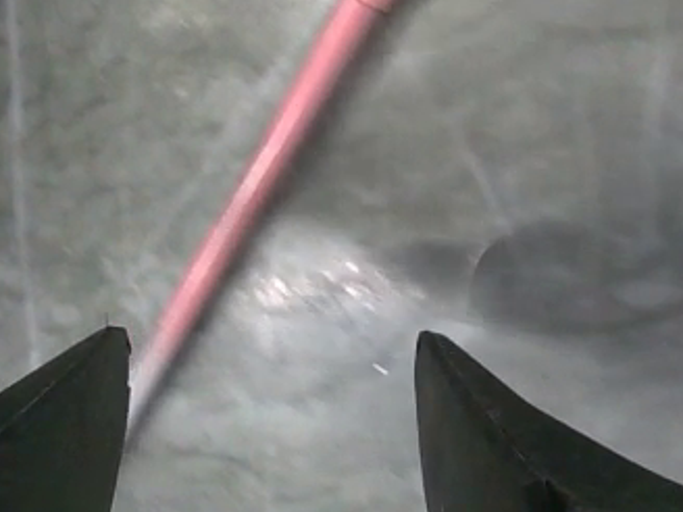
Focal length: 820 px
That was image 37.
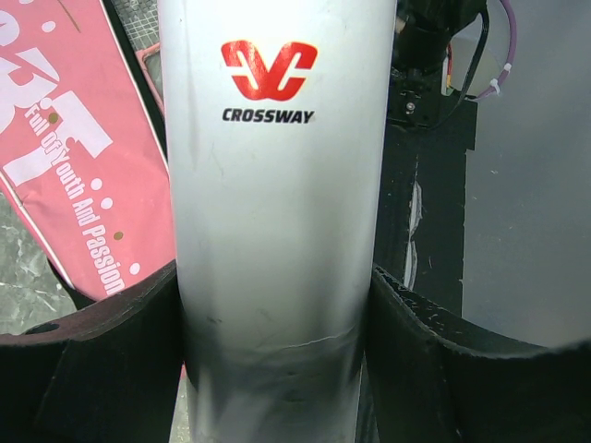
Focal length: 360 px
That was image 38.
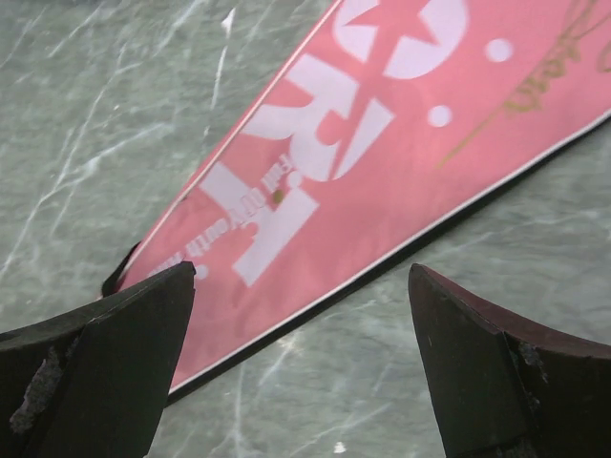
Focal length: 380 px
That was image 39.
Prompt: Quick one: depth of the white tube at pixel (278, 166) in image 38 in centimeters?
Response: 8 centimeters

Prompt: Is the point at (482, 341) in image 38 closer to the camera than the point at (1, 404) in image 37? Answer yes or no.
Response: yes

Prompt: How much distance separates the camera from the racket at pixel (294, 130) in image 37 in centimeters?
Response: 15 centimeters

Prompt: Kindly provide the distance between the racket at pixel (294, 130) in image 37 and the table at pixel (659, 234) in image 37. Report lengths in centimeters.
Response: 7 centimeters

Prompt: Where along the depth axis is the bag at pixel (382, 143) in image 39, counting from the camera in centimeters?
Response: 28 centimeters

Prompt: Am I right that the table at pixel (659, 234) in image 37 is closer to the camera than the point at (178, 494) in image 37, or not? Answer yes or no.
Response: yes

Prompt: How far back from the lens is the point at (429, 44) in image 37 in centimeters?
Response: 15 centimeters

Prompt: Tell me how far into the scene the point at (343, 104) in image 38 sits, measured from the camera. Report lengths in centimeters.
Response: 8 centimeters

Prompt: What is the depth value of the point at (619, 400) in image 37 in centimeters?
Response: 16 centimeters

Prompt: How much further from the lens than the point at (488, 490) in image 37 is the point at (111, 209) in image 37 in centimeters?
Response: 10 centimeters

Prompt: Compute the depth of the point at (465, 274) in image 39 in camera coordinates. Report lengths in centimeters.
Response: 29 centimeters

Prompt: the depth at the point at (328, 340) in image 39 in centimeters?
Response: 31 centimeters

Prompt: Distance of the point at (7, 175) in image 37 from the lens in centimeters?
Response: 20 centimeters

